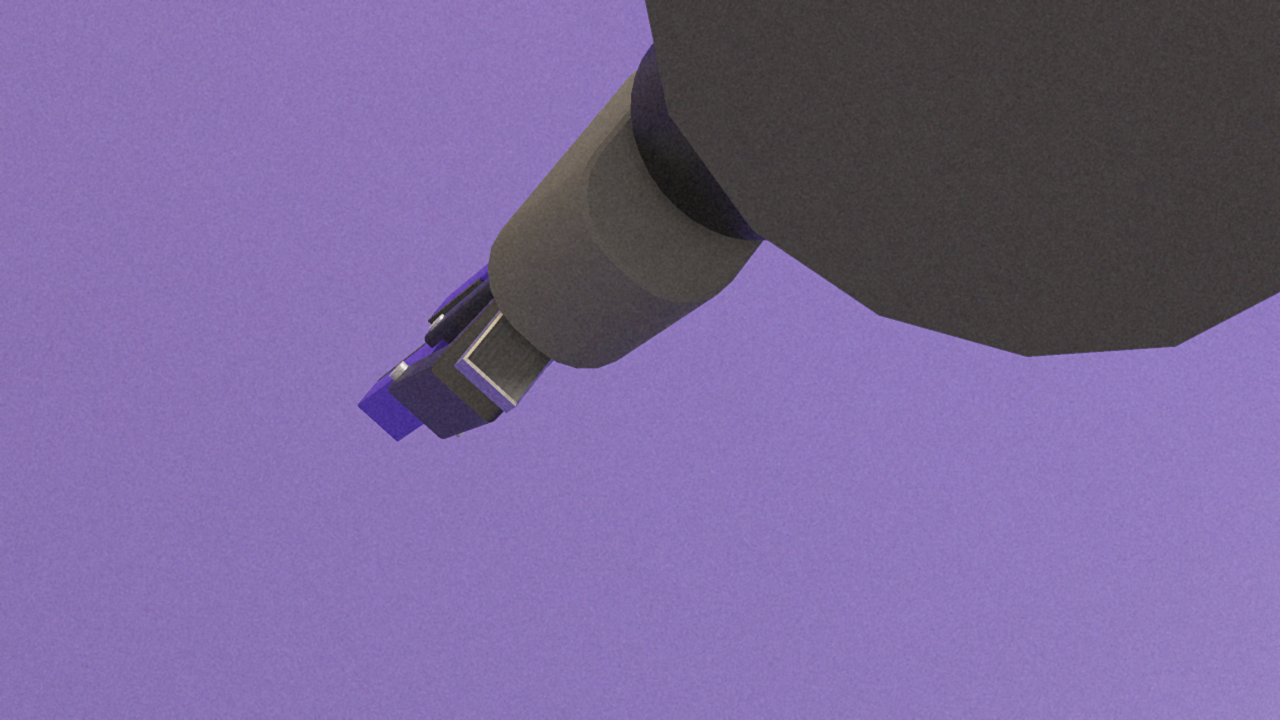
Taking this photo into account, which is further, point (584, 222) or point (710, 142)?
point (584, 222)

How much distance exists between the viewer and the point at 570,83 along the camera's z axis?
1.120 m

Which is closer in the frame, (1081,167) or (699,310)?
(1081,167)

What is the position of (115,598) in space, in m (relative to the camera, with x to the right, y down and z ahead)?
(-0.175, 0.079, 0.920)

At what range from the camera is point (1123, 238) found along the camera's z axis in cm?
39.2

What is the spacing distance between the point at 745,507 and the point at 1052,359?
138 mm

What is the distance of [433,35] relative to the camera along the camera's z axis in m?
1.140

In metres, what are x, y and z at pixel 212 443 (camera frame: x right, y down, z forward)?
(-0.150, 0.029, 0.971)

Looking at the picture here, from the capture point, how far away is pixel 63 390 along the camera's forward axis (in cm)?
98.8

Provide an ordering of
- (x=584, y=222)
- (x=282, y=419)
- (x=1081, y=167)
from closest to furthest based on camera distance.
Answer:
(x=1081, y=167), (x=584, y=222), (x=282, y=419)

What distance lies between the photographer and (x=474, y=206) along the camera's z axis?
1065 millimetres

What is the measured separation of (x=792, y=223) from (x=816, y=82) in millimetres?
28

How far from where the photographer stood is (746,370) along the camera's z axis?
3.296 ft

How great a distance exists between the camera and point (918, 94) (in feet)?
1.274

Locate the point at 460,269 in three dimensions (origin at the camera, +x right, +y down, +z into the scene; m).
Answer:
(-0.068, -0.034, 1.039)

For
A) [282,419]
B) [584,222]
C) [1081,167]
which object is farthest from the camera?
[282,419]

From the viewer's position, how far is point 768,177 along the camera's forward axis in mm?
409

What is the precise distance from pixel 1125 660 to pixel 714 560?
14.1 cm

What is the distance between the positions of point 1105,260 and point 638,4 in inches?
30.59

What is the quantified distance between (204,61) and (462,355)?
1.999ft

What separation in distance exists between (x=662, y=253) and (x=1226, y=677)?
45.9 centimetres

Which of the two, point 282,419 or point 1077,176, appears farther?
point 282,419

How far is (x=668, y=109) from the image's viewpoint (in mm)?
407
